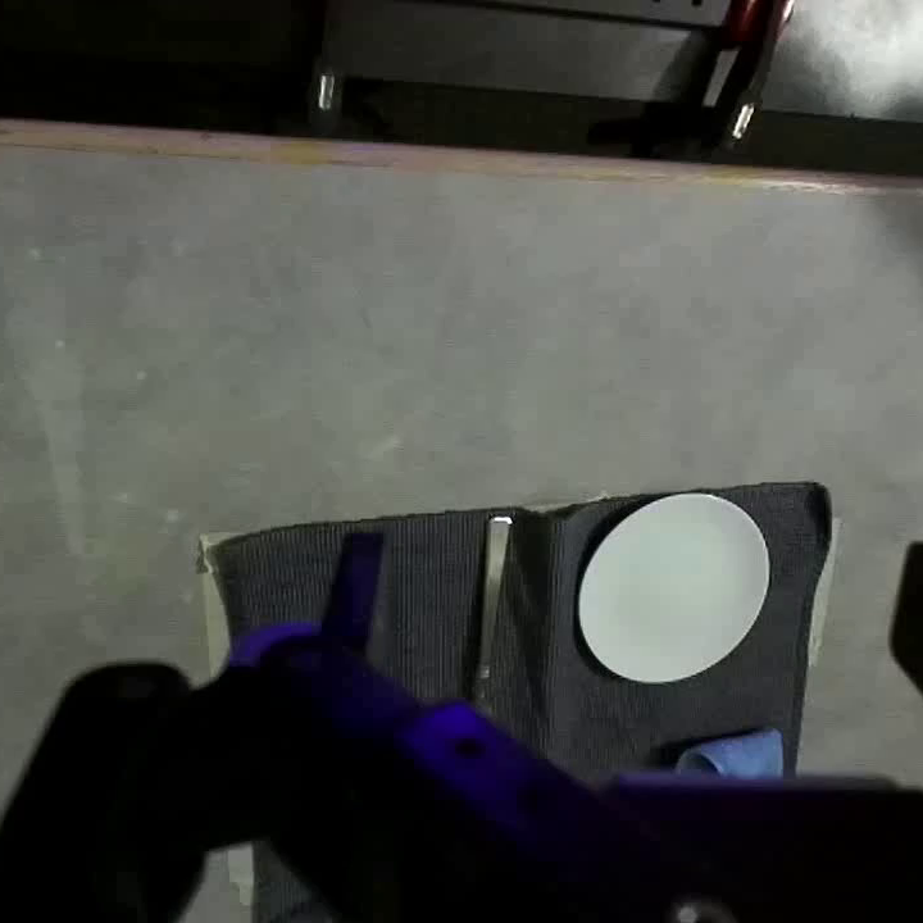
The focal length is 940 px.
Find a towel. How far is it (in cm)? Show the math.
Pixel: (744, 754)
Endpoints: (681, 753), (782, 753)
Size in the image = 782 − 681 = 101 px
Actual size ≈ 7.7 cm
Distance from the camera = focal length × actual size ÷ size in the image = 940 × 7.7 ÷ 101 = 71.7 cm
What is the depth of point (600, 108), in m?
0.575
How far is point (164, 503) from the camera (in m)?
0.542
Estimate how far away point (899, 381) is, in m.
0.651
